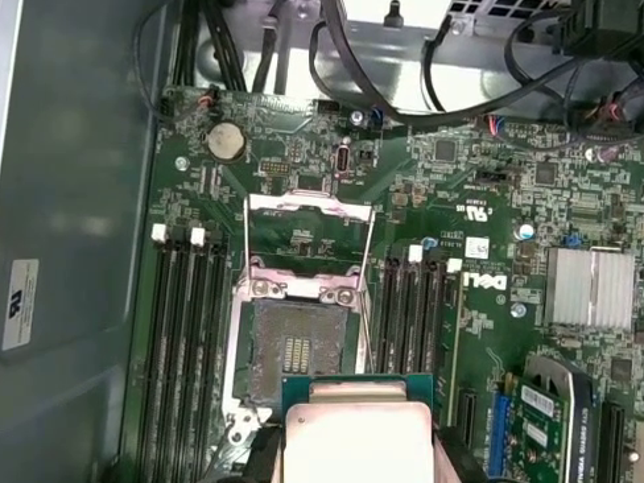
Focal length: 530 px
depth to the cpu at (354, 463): 15.0 cm
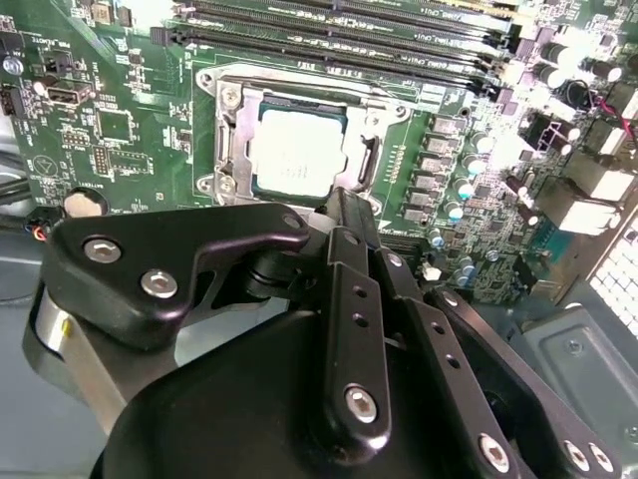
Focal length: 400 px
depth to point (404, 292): 11.0 cm
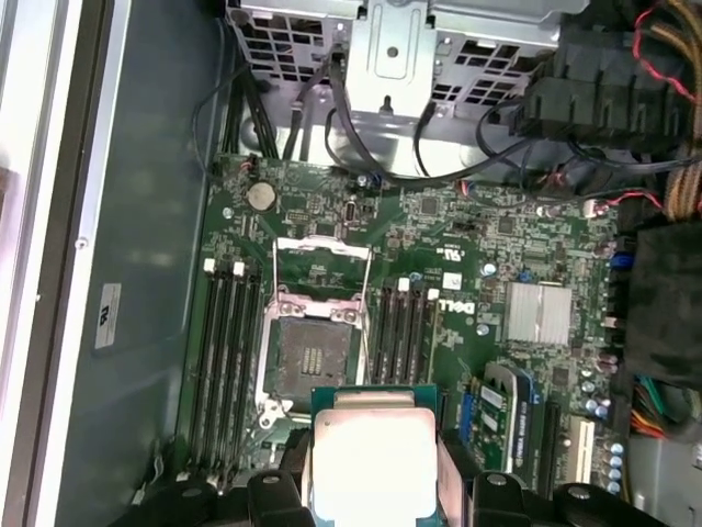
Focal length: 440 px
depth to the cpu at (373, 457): 14.9 cm
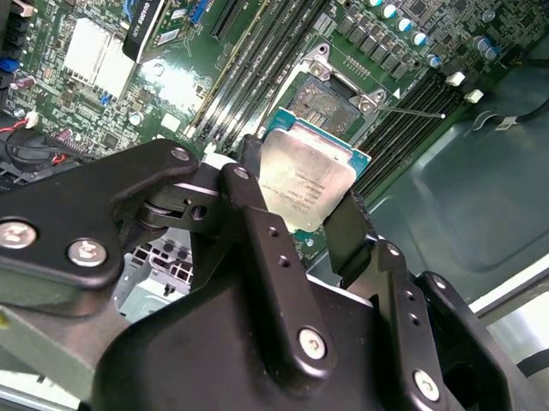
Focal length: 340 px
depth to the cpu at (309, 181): 15.0 cm
